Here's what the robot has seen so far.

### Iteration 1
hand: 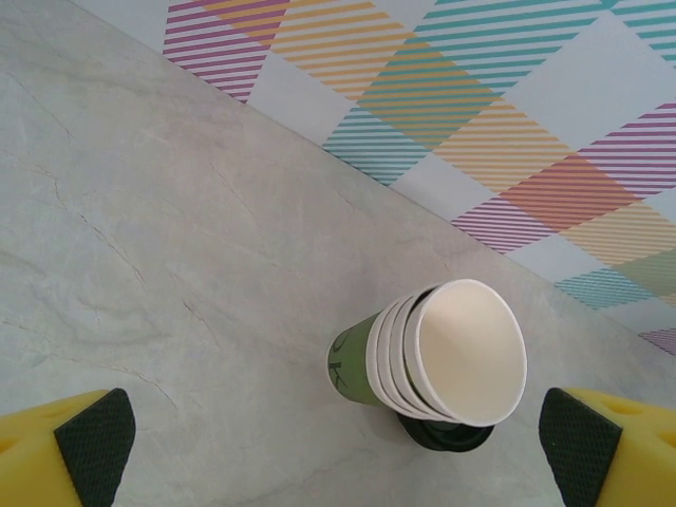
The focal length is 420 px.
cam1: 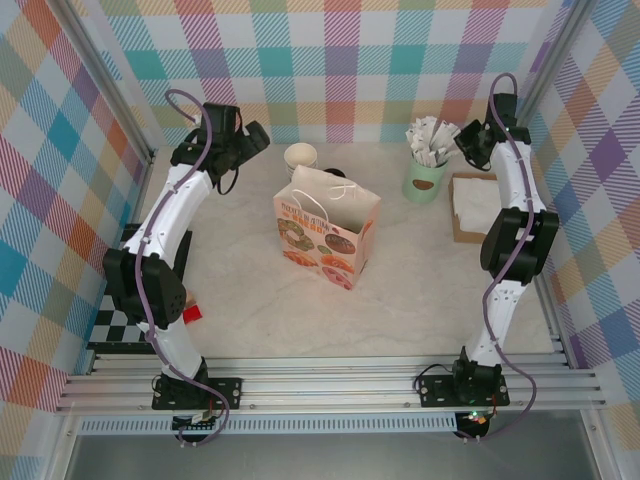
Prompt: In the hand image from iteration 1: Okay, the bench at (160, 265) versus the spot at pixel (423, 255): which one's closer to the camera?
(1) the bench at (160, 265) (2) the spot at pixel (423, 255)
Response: (1) the bench at (160, 265)

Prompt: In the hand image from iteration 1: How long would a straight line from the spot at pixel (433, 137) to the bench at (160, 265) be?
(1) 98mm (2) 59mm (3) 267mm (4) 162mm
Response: (3) 267mm


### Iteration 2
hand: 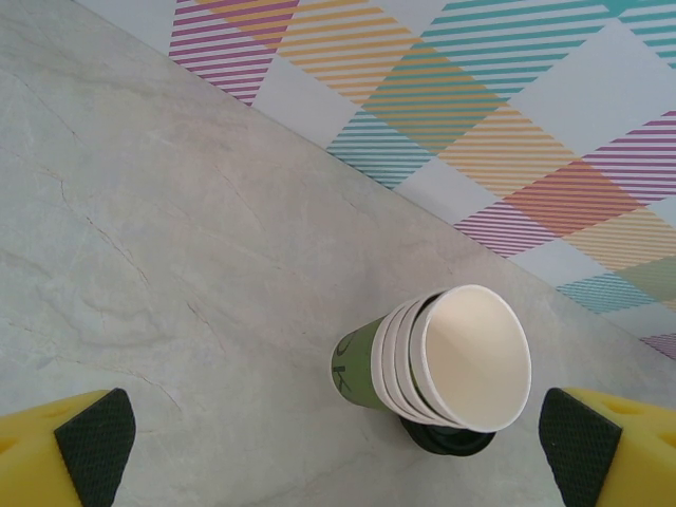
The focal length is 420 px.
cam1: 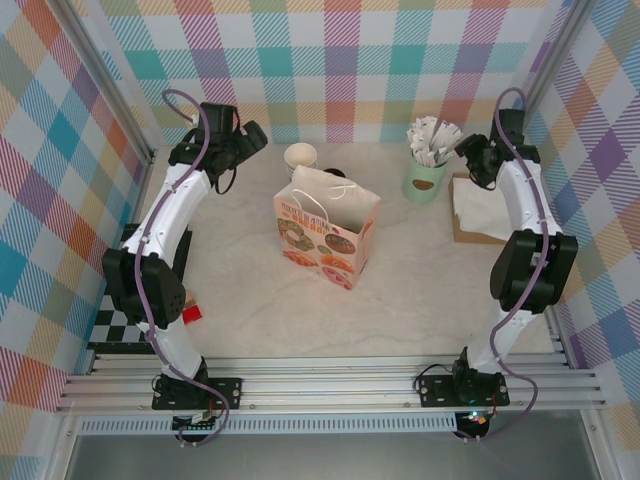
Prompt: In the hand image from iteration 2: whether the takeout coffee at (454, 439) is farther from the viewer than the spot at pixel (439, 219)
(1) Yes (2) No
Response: (2) No


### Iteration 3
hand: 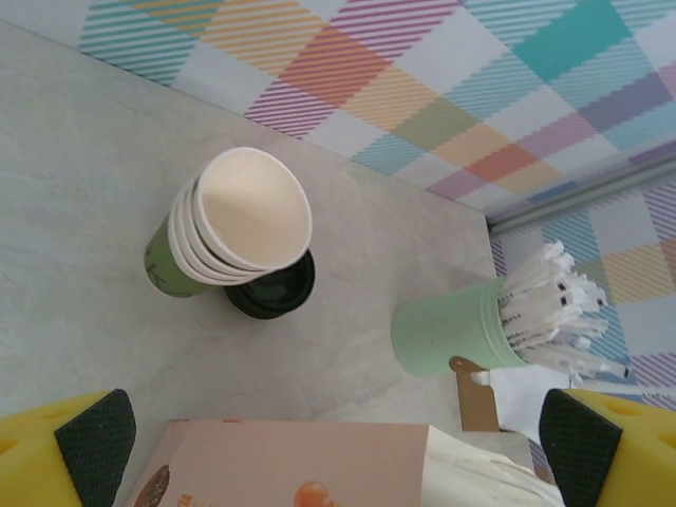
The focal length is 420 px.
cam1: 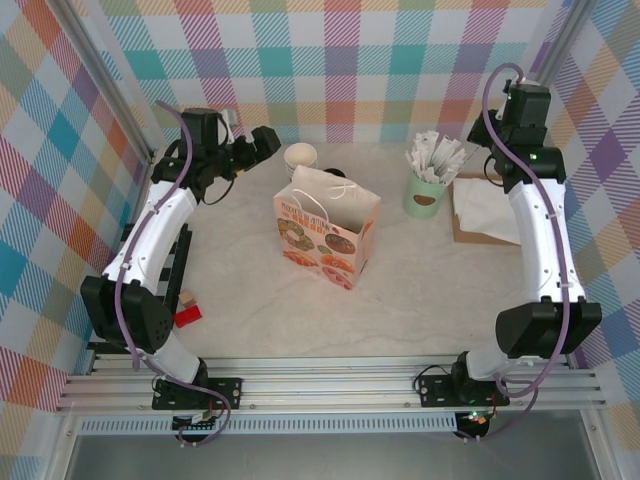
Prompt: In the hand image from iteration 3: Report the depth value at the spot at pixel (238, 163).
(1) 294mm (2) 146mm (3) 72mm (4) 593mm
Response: (1) 294mm

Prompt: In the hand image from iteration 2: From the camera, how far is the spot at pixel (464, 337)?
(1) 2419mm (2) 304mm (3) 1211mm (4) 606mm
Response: (2) 304mm

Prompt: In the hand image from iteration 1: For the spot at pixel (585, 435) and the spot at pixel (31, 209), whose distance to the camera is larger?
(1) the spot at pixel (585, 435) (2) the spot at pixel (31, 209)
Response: (2) the spot at pixel (31, 209)

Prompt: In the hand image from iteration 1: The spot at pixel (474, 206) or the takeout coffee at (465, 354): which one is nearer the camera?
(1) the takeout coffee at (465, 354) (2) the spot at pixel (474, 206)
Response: (1) the takeout coffee at (465, 354)

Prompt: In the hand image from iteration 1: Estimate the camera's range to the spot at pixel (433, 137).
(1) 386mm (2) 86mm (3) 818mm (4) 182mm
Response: (1) 386mm

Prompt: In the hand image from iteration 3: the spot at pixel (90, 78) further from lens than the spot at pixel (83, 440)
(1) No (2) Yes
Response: (2) Yes

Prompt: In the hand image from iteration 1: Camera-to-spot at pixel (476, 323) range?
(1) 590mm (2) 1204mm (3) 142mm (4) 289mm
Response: (4) 289mm

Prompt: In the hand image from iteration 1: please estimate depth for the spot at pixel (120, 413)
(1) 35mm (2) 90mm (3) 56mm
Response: (2) 90mm

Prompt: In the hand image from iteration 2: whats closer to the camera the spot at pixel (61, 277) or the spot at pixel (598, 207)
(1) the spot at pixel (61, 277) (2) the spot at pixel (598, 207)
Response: (1) the spot at pixel (61, 277)

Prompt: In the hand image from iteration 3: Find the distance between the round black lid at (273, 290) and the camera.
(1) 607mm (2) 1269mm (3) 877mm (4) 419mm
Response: (4) 419mm

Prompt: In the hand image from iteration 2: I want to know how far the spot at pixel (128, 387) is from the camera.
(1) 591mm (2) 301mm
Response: (2) 301mm

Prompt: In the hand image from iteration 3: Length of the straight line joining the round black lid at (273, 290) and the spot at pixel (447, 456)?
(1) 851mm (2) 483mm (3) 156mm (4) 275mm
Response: (4) 275mm

